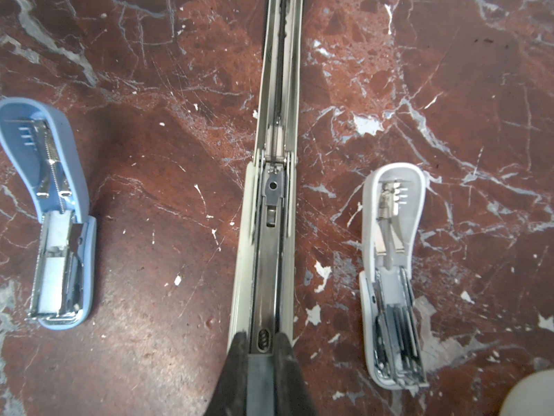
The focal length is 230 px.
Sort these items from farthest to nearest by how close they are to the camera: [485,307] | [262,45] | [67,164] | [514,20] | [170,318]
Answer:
[514,20], [262,45], [485,307], [170,318], [67,164]

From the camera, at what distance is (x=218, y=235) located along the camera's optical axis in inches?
5.64

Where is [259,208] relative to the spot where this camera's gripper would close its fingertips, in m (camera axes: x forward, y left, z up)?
(0.029, 0.000, 0.051)

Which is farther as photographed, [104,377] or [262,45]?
[262,45]

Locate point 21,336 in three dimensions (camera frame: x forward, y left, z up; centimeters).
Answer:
(11.9, 14.4, -6.8)

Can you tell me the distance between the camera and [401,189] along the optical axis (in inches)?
4.88

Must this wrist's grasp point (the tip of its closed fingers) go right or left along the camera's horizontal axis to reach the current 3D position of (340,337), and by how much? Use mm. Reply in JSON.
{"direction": "right", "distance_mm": 45}

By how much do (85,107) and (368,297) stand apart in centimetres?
21.7

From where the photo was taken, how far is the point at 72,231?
11.9 centimetres

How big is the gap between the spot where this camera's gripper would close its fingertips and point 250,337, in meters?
0.017

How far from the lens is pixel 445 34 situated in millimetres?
195

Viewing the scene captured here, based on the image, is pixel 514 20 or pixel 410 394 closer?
pixel 410 394

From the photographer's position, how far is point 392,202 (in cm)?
12.6

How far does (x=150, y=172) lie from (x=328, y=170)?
0.117 meters

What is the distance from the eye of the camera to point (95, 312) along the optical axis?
12.6 cm

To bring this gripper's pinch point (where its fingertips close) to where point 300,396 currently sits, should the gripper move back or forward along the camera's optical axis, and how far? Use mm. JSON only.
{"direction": "back", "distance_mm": 31}

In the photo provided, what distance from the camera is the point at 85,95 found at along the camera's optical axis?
152 millimetres

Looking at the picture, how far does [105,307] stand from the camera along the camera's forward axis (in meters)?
0.127

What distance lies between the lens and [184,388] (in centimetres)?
12.4

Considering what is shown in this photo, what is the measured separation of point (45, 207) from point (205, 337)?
11.1 centimetres

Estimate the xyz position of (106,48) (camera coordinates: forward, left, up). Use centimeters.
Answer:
(16.1, 12.5, 10.9)

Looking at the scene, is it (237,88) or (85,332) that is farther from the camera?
(237,88)

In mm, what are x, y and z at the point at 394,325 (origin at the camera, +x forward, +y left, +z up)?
(131, -62, -59)

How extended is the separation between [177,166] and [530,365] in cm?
24.0

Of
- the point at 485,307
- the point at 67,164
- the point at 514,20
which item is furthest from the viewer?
the point at 514,20

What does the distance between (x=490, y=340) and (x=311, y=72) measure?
7.74 inches

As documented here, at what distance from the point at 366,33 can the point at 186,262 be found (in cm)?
20.6
